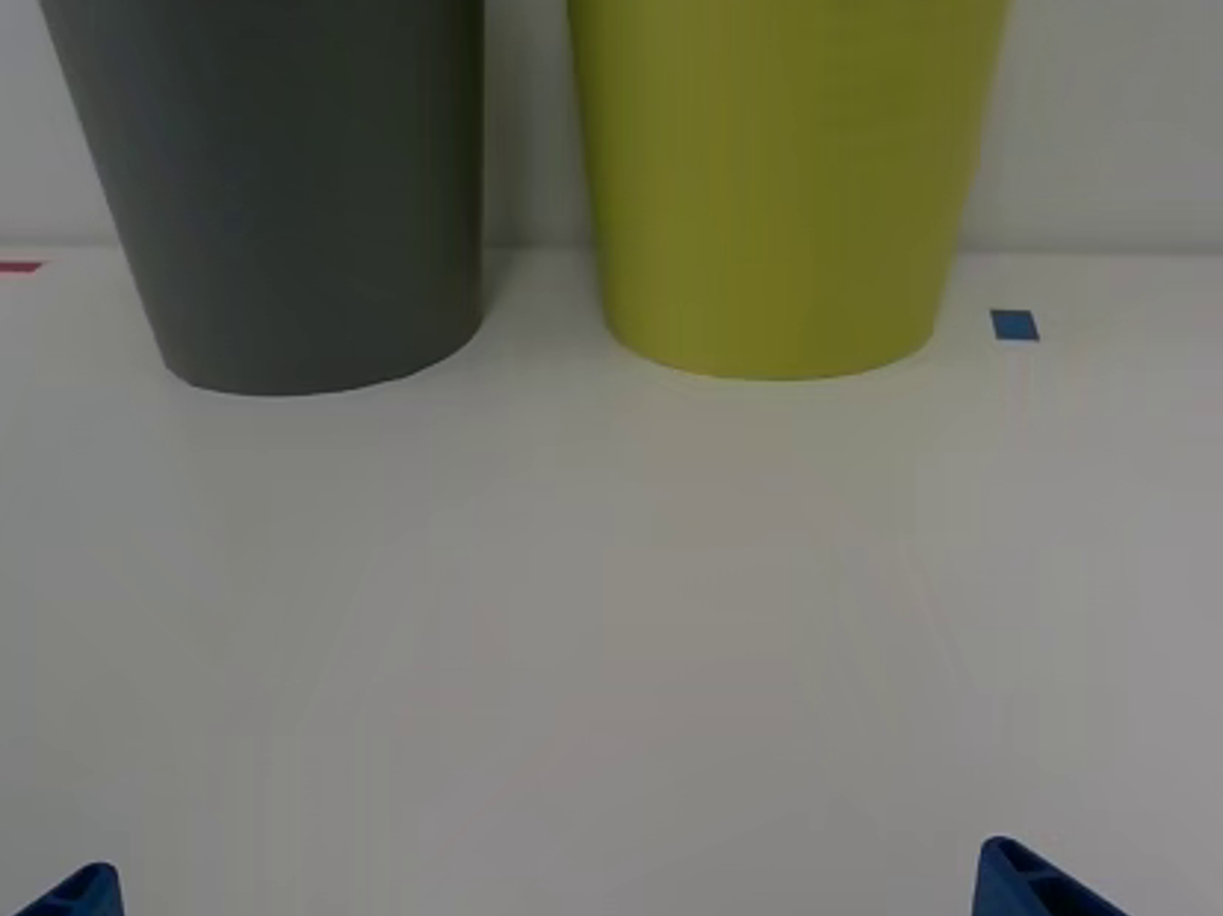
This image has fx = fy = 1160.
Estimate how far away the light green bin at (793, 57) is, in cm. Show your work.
True size: about 16.9 cm
Opposite edges: (575, 78), (999, 47)
Size in pixels = sqrt((999 - 575)^2 + (78 - 47)^2) = 425 px
Depth = focal length * true size / size in pixels = 1160 * 16.9 / 425 = 46.1 cm
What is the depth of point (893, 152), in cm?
44.7
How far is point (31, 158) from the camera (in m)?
0.684
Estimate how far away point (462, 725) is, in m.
0.322
